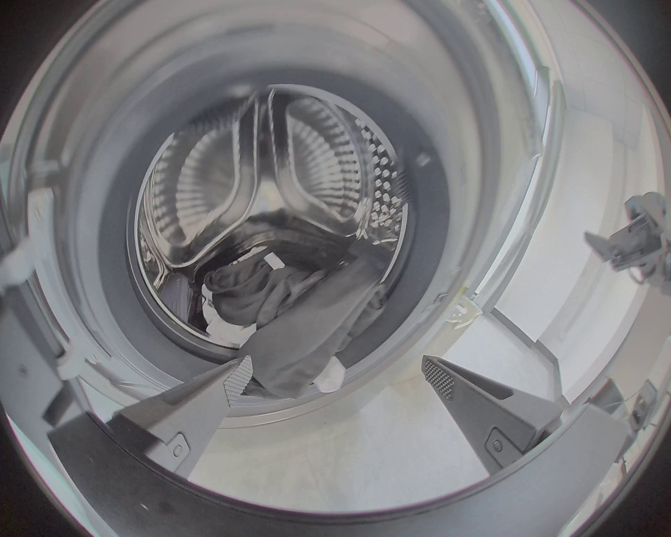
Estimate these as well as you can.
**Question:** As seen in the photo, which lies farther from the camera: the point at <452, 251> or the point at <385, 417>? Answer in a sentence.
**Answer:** Of the point at <452, 251> and the point at <385, 417>, the more remote from the camera is the point at <385, 417>.

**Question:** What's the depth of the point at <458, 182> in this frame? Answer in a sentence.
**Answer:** Looking through the camera, the point at <458, 182> is about 13.8 cm away.

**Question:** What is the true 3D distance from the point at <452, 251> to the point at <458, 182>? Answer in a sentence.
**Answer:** In the real scene, the point at <452, 251> and the point at <458, 182> are separated by 8.5 cm, point to point.

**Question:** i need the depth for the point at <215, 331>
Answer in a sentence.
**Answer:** Seen from the camera, the point at <215, 331> lies at a depth of 19.6 cm.

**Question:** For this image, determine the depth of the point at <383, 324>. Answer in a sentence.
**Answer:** The z-distance from the camera to the point at <383, 324> is 23.1 cm.

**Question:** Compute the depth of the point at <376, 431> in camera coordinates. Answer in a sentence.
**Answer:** The distance between the lens and the point at <376, 431> is 43.4 cm.

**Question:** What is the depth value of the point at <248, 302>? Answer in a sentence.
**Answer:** The distance from the camera to the point at <248, 302> is 19.6 cm.

